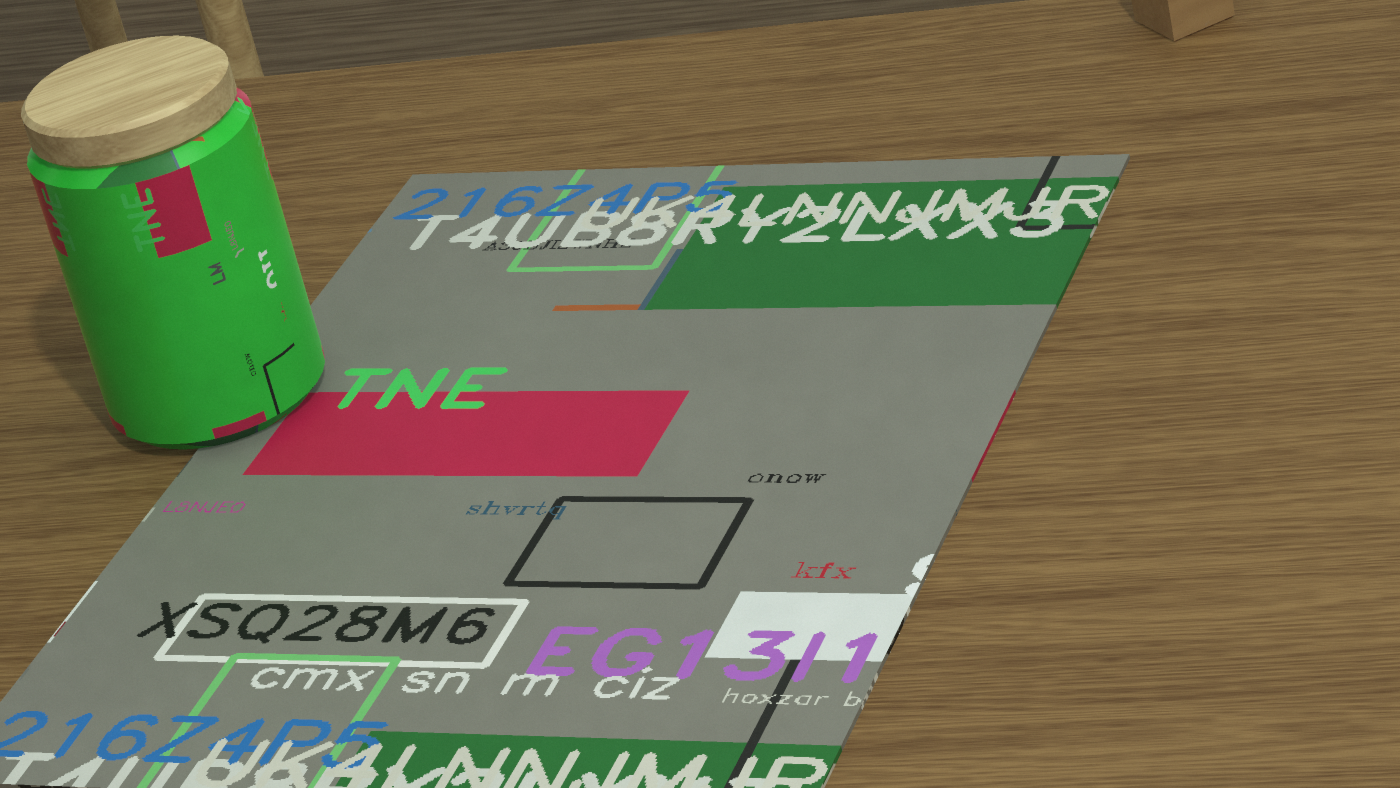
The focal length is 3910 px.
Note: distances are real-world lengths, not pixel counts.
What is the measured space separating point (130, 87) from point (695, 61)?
307mm

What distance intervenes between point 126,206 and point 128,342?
55 millimetres

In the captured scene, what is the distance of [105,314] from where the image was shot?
134.8cm

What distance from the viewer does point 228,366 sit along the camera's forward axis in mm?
1354

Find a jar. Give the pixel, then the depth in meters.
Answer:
(172, 242), 1.328 meters

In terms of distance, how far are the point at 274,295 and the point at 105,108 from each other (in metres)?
0.089

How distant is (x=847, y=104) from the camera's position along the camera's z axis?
4.952 feet

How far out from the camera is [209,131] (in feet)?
4.355

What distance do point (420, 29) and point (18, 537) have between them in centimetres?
191.5

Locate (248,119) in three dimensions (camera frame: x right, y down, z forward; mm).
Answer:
(-155, -94, 1342)

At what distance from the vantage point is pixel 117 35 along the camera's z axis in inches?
111.67

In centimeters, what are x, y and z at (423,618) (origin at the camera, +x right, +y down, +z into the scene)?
(-8.8, 7.2, 124.6)

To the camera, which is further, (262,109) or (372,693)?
(262,109)

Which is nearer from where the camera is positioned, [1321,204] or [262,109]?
[1321,204]

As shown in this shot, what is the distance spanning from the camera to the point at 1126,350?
130.4cm

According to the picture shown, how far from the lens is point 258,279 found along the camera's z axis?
53.18 inches

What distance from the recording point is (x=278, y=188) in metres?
1.550

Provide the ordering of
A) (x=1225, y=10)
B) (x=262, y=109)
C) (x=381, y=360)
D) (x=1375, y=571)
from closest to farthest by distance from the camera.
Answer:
(x=1375, y=571) → (x=381, y=360) → (x=1225, y=10) → (x=262, y=109)
